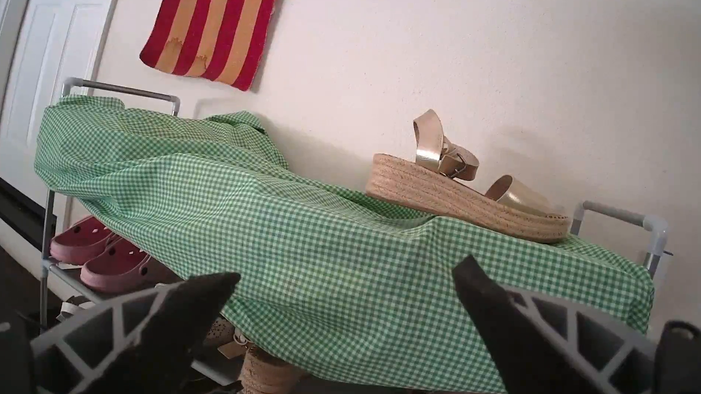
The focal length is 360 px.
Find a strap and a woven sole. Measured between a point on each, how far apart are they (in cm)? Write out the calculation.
Strap: at (435, 153), depth ≈ 40.7 cm
Woven sole: at (399, 181), depth ≈ 42.6 cm
Gap across the image ≈ 5.0 cm
Depth gap = 42.6 - 40.7 = 1.9 cm
Total distance = √(gap across the image² + depth gap²) = √(5.0² + 1.9²) = 5.3 cm
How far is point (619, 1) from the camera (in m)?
0.547
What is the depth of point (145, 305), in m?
0.079
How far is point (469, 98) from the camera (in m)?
0.639
